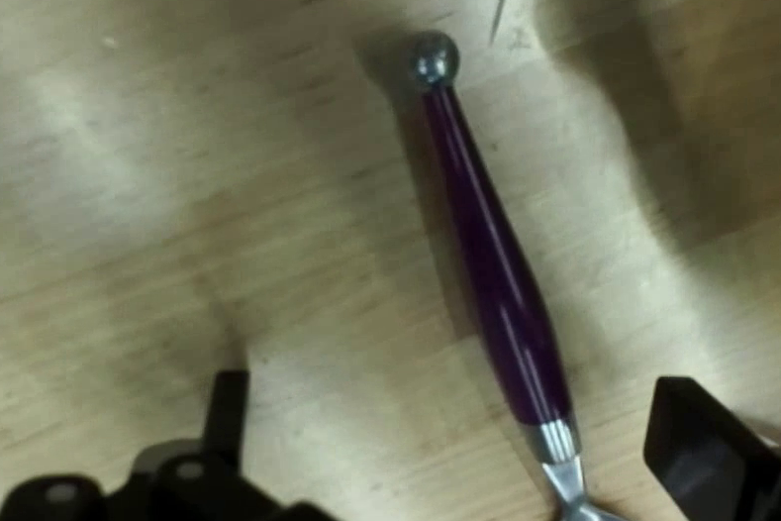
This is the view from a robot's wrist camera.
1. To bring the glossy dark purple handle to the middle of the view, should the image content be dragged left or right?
left
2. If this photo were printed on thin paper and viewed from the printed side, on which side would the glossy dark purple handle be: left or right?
right
